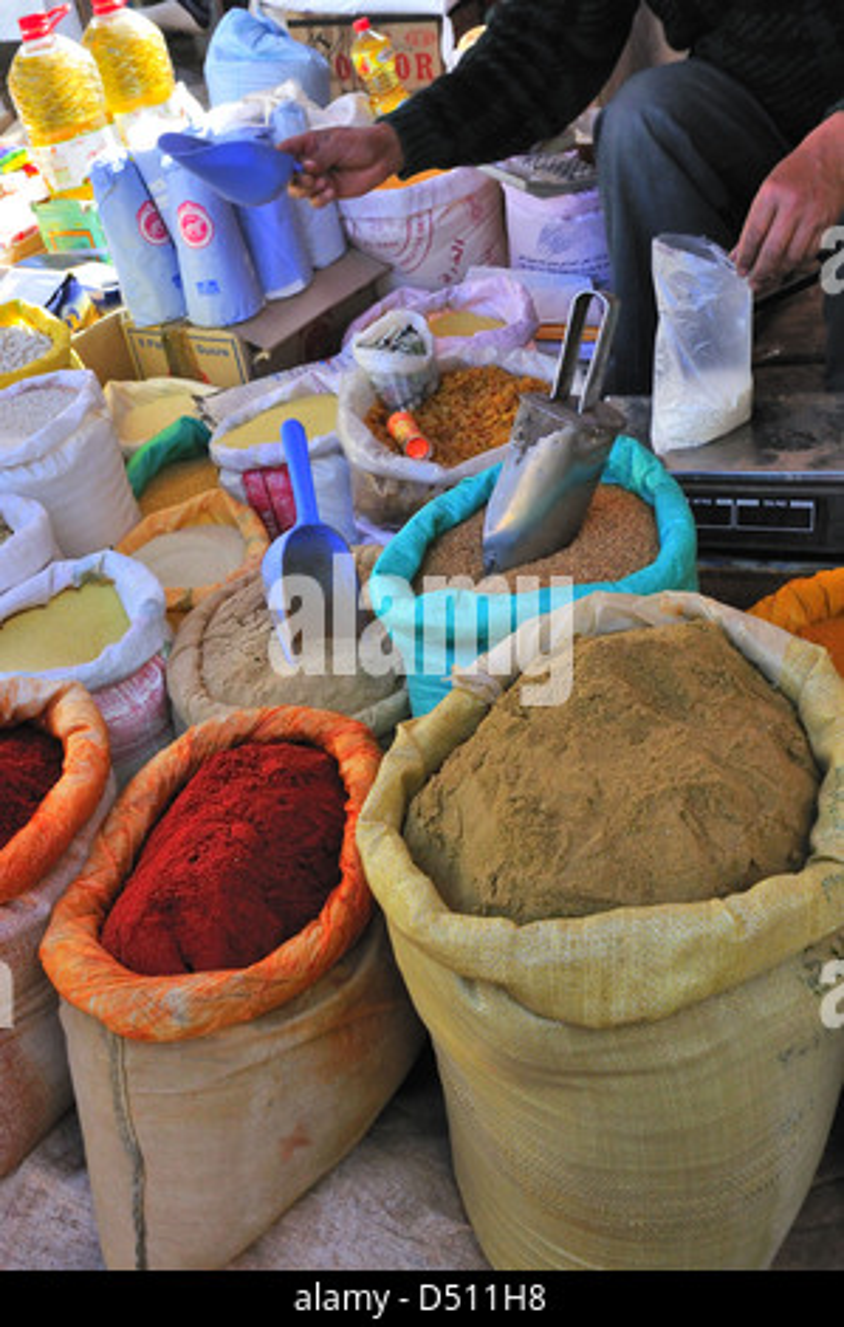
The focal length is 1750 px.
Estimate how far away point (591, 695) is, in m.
1.492
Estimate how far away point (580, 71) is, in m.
2.299
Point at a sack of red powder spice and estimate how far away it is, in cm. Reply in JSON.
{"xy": [224, 1040], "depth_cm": 157.4}
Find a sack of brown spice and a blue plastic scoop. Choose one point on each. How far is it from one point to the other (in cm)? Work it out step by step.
Sack of brown spice: at (489, 611), depth ≈ 169.4 cm
Blue plastic scoop: at (311, 568), depth ≈ 195.1 cm
Offset across the image ≈ 19.7 cm
Depth offset = 195.1 − 169.4 = 25.7 cm
Distance = √(offset across the image² + depth offset²) = √(19.7² + 25.7²) = 32.4 cm
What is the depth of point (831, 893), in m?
1.370
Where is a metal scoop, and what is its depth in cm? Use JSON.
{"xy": [554, 453], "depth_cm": 171.6}
